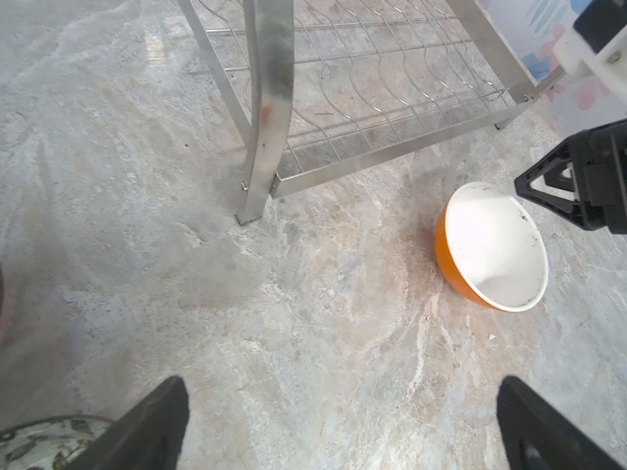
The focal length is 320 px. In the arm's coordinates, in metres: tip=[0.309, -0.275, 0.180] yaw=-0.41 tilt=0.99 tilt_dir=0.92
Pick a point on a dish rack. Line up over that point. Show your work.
Dish rack: pixel (361, 61)
Where the gripper would land: (265, 392)
Gap right in the picture: about 0.084 m
Gap up in the picture: about 0.347 m
Picture right, in the arm's axes = (cos(yaw), sin(yaw)) = (cos(-0.41), sin(-0.41)) = (0.917, -0.399)
Picture up, in the arm's axes = (-sin(yaw), cos(yaw)) = (0.399, 0.917)
Move = gap right * picture right + gap up * picture up = 0.084 * (0.917, -0.399) + 0.347 * (0.399, 0.917) = (0.215, 0.285) m
New position = tip + move = (0.309, -0.275) + (0.215, 0.285) = (0.524, 0.010) m
Length of the move = sqrt(0.215^2 + 0.285^2) = 0.357 m
Lined up already (within 0.02 m)? 0.357 >= 0.02, so no
